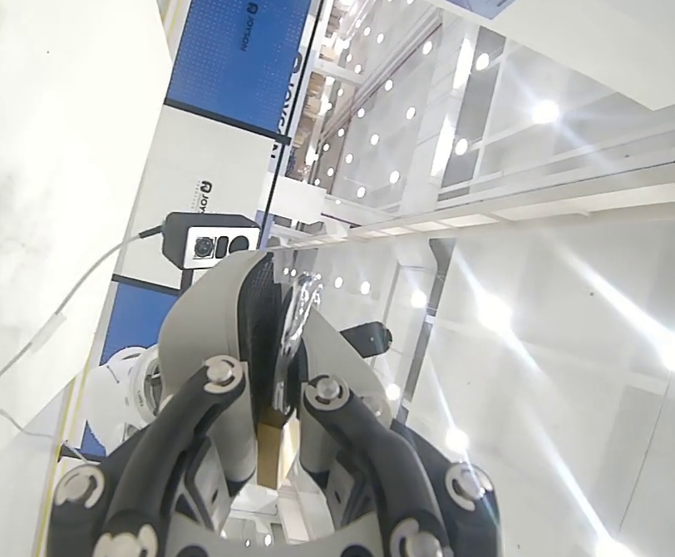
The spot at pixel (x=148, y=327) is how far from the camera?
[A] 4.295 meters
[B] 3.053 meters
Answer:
B
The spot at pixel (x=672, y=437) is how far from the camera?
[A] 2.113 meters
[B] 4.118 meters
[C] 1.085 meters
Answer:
B
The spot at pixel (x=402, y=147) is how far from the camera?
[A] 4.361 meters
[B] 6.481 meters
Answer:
B
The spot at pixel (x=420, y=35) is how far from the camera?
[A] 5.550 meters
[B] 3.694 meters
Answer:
A
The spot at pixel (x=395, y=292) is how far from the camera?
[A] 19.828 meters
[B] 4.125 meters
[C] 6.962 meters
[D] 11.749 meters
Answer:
C
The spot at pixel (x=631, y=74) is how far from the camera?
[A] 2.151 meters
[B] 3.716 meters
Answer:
B
